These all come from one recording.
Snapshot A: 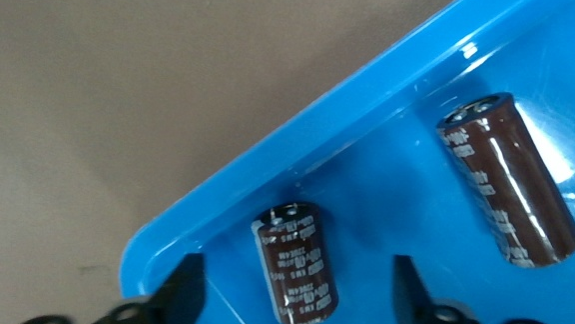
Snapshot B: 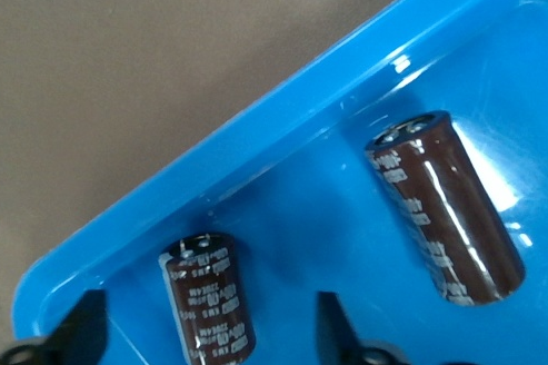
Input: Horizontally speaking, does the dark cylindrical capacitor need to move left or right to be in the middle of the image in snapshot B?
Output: left
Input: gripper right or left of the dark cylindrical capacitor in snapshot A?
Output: left
